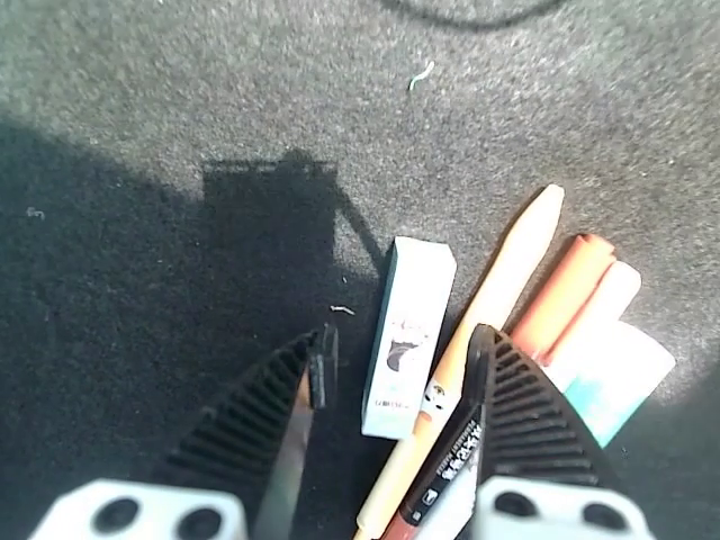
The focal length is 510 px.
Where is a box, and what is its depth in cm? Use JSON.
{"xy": [423, 267], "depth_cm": 14.8}
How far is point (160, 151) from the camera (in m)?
0.148
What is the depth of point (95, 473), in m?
0.188
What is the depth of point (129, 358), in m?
0.172
